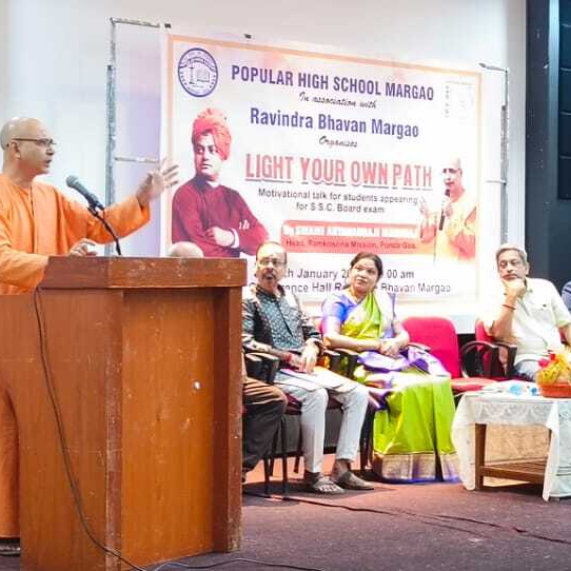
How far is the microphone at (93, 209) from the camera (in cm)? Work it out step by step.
Edge pixels: (67, 175), (122, 253)
Real size parallel to the image plane ~ 27.1 cm
Size in the image = sqrt((122 - 67)**2 + (253 - 175)**2) = 95 px
Focal length ~ 1410 px
Depth = focal length * real size / size in the image = 1410 * 27.1 / 95 = 402.2 cm
